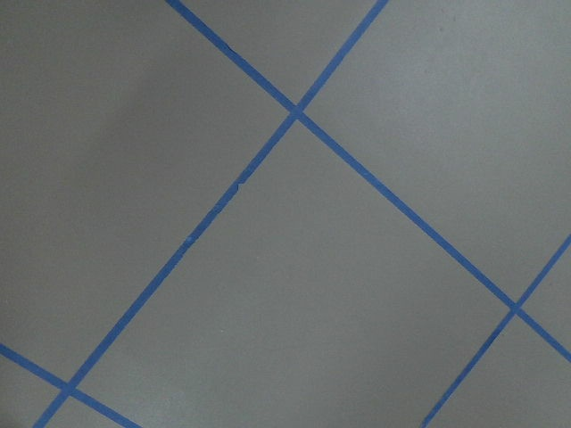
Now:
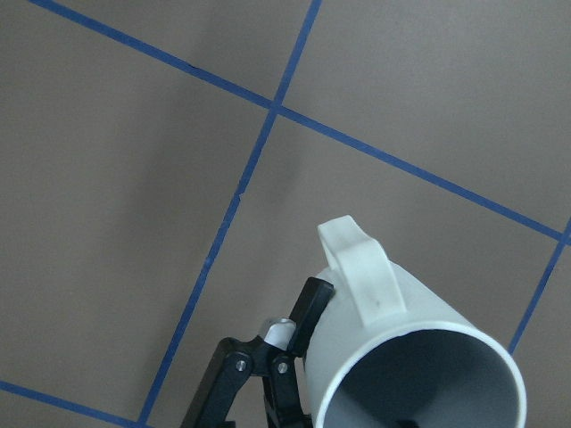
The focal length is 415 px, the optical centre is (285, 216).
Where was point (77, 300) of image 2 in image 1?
[45, 241]
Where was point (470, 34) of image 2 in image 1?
[486, 102]
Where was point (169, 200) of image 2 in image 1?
[170, 169]
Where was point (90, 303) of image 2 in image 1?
[57, 249]
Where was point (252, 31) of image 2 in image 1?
[296, 35]
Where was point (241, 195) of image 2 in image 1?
[240, 185]
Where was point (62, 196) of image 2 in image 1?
[62, 133]
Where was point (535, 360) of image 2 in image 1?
[462, 414]
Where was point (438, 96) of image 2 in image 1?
[443, 148]
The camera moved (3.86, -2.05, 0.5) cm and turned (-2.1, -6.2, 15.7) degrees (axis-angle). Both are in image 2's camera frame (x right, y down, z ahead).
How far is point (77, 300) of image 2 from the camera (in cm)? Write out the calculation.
In image 1: (45, 241)
Lens distortion: small
With the camera's turn undone = (45, 241) rotated by (2.1, 6.2, -15.7) degrees = (114, 280)
Disparity in x = 114 - 77 = 37 px
Pixels from centre = 114 - 285 = -171 px
Depth = (focal length · move right - pixels from centre · move ahead) / disparity = (415 · 3.86 - (-171) · 0.5) / 37 = (1601.9 - (-85.5)) / 37 = 1687.4 / 37 = 45.6 cm
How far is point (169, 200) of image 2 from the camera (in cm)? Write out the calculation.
In image 1: (170, 169)
Lens distortion: small
With the camera's turn undone = (170, 169) rotated by (2.1, 6.2, -15.7) degrees = (206, 181)
Disparity in x = 206 - 169 = 37 px
Pixels from centre = 206 - 285 = -79 px
Depth = (focal length · move right - pixels from centre · move ahead) / disparity = (415 · 3.86 - (-79) · 0.5) / 37 = (1601.9 - (-39.5)) / 37 = 1641.4 / 37 = 44.4 cm
